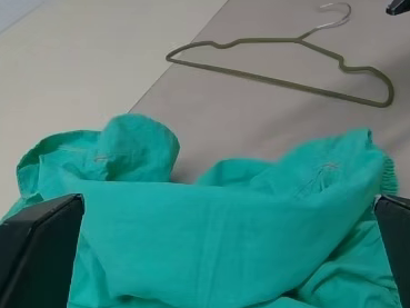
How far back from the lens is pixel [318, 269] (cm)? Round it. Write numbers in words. twenty-five centimetres
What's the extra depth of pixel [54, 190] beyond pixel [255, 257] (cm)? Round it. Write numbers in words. five centimetres
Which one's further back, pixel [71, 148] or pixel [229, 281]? pixel [71, 148]
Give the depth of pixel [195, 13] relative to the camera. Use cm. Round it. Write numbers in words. sixty-four centimetres
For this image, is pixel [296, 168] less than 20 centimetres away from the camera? nope
